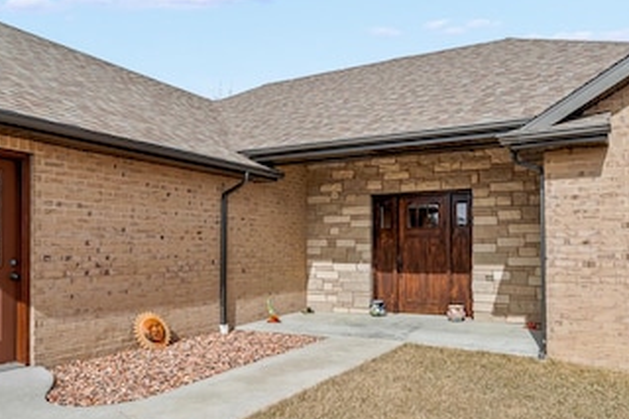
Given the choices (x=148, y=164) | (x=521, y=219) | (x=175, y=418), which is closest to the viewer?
(x=175, y=418)

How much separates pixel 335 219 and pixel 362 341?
414 centimetres

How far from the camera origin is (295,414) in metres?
4.73

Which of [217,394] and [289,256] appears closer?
[217,394]

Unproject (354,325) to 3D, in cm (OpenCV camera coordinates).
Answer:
(82, 229, 951)

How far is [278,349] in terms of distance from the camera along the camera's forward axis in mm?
7716

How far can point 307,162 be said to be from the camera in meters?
10.4

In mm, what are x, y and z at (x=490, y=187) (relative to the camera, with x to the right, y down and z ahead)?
(3628, -415, 9921)

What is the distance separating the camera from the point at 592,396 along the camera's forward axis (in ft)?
16.6

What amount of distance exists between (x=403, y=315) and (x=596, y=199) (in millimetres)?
5233

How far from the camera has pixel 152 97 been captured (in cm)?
1095

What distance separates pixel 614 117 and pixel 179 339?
7371mm

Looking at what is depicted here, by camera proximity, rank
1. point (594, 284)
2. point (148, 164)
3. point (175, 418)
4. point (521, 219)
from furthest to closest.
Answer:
point (521, 219) > point (148, 164) > point (594, 284) > point (175, 418)

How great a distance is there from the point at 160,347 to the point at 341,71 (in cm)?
970

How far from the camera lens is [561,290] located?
255 inches

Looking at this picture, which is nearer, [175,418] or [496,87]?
[175,418]

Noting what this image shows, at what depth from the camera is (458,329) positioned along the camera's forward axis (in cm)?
887

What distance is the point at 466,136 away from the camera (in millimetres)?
8108

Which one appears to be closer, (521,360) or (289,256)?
(521,360)

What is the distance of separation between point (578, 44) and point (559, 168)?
5.58 m

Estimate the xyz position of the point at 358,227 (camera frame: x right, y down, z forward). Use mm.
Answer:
(1069, 444, 11400)

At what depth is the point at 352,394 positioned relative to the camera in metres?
5.31

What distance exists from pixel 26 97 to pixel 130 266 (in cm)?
264
